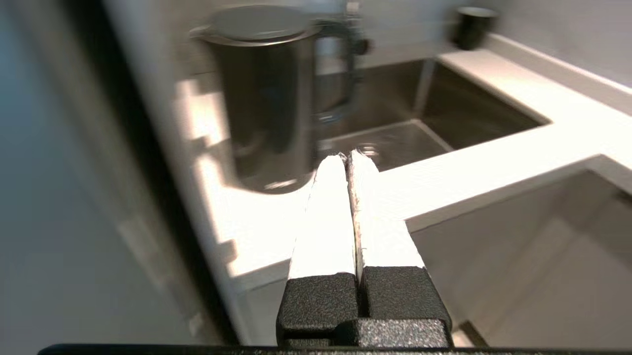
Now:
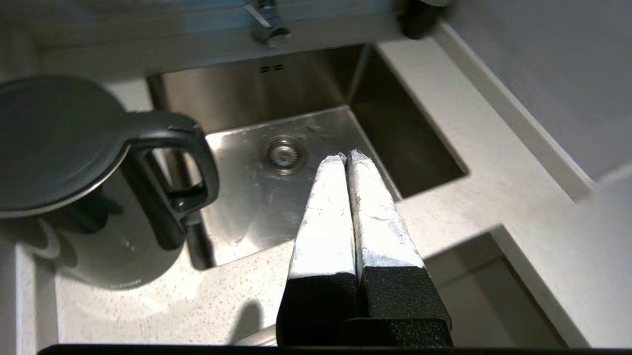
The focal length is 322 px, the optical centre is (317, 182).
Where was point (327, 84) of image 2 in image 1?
[398, 97]
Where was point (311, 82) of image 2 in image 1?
[386, 95]
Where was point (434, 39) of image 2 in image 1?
[485, 49]
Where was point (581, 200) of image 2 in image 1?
out of view
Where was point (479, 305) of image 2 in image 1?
[603, 269]
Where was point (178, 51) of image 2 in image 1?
hidden
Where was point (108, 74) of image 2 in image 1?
hidden
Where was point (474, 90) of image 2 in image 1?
[535, 75]
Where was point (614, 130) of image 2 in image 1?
out of view
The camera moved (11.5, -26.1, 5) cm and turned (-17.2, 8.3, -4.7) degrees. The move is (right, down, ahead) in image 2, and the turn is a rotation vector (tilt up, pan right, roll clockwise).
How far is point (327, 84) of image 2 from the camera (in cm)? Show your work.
In image 1: (398, 97)
Lens distortion: small
With the camera's turn undone = (398, 97) rotated by (17.2, -8.3, 4.7) degrees = (369, -8)
Disparity in y = -8 - 84 = -92 px
Pixels from centre = -8 - 182 = -190 px
Depth = (focal length * move down - pixels from centre * move ahead) / disparity = (322 * (-26.1) - (-190) * 5) / (-92) = (-8404.2 - (-950)) / (-92) = -7454.2 / (-92) = 81.0 cm
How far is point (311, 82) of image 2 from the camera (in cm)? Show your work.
In image 1: (386, 95)
Lens distortion: small
With the camera's turn undone = (386, 95) rotated by (17.2, -8.3, 4.7) degrees = (356, -13)
Disparity in y = -13 - 82 = -95 px
Pixels from centre = -13 - 182 = -195 px
Depth = (focal length * move down - pixels from centre * move ahead) / disparity = (322 * (-26.1) - (-195) * 5) / (-95) = (-8404.2 - (-975)) / (-95) = -7429.2 / (-95) = 78.2 cm
